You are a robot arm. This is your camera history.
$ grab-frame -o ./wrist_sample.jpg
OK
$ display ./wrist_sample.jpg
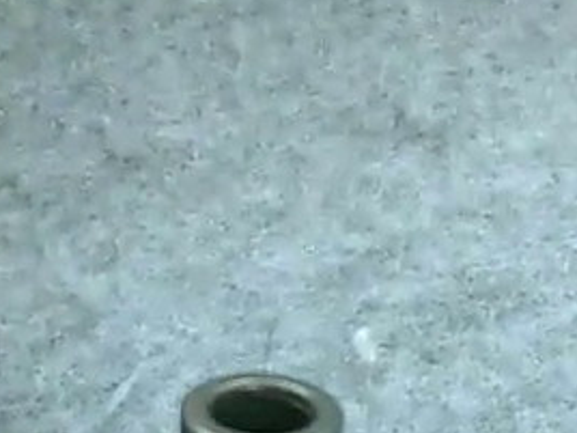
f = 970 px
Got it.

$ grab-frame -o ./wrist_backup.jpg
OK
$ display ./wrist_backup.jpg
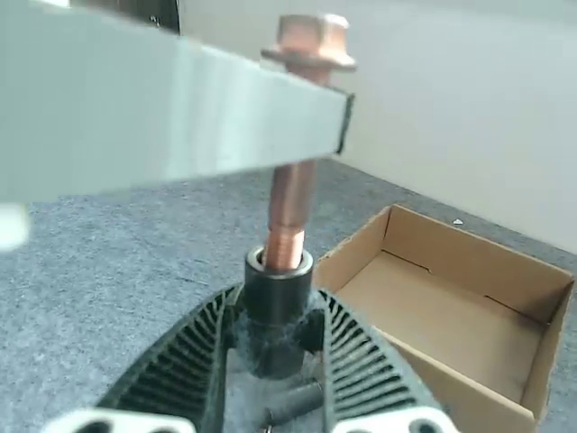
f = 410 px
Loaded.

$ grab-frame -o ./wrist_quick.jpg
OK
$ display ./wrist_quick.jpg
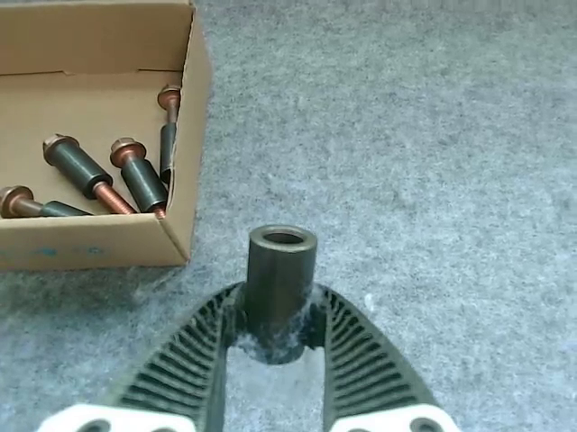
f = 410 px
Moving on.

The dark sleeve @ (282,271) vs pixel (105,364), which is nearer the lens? The dark sleeve @ (282,271) is the nearer one.
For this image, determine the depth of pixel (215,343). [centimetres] 9.9cm from the camera.
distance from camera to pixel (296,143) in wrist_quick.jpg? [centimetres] Roughly 25.7cm.
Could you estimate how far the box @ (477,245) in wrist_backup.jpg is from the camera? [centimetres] It's 33.5cm away.
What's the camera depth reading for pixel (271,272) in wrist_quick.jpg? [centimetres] 10.6cm or so.
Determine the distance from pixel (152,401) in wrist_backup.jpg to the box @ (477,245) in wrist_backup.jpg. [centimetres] ~31.0cm
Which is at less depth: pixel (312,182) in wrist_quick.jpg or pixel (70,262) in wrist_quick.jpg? Closer: pixel (70,262) in wrist_quick.jpg
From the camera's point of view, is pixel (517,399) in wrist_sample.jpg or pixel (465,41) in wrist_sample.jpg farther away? Pixel (465,41) in wrist_sample.jpg, by depth.
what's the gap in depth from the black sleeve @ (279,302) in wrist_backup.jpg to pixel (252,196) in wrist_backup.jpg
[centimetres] About 37.4cm further away.
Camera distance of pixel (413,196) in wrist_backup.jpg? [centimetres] The camera is 50.8cm from pixel (413,196) in wrist_backup.jpg.
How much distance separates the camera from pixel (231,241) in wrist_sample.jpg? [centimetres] I'd estimate 23.1cm.
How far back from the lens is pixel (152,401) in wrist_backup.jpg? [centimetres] I'd say 7.9cm.
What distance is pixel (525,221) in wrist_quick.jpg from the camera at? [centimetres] I'd estimate 22.9cm.
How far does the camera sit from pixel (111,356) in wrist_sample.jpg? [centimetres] 21.6cm, roughly.
